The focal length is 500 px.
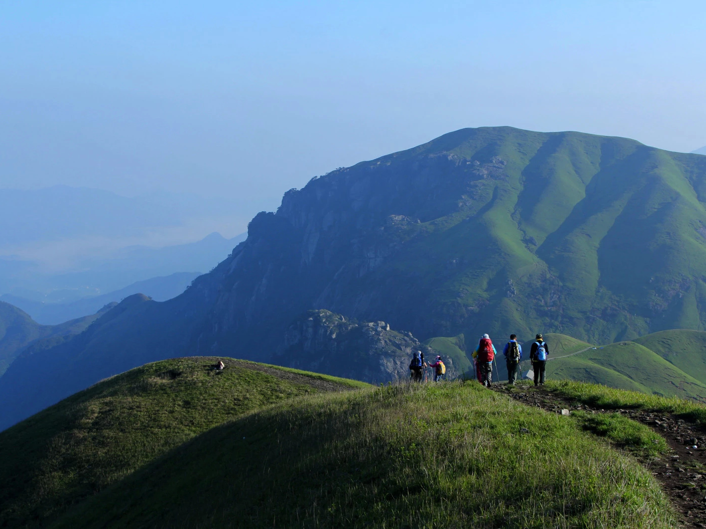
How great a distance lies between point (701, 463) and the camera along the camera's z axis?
1202cm

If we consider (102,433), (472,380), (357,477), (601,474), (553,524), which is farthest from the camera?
(102,433)

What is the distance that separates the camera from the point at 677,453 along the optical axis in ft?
42.0

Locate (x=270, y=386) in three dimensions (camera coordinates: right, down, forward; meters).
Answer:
(-7.36, 11.04, 44.44)

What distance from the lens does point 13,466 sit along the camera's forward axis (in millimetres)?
35571

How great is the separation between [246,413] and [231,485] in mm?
19125

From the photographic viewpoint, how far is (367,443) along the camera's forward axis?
15.1 meters

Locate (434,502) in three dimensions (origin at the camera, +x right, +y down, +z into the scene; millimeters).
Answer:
(1720, 5058, 10448)

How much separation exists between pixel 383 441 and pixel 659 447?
744 centimetres

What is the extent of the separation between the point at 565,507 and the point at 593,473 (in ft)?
4.43

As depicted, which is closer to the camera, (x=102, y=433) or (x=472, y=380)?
(x=472, y=380)

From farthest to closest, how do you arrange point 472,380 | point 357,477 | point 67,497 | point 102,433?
point 102,433 → point 67,497 → point 472,380 → point 357,477

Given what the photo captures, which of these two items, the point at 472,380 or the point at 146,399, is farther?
the point at 146,399

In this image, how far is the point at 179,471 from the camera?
26.3 metres

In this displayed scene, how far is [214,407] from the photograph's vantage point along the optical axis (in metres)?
40.3

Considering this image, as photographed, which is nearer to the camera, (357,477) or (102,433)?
(357,477)

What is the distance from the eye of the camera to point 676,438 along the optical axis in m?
14.0

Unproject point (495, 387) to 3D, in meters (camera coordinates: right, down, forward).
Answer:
(6.80, 5.94, 23.60)

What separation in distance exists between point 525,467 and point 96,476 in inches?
1211

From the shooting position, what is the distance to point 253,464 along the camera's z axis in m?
20.0

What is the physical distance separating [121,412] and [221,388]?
804 cm

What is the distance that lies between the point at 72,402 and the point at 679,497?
50.1 meters

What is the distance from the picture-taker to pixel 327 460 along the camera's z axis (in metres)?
15.2
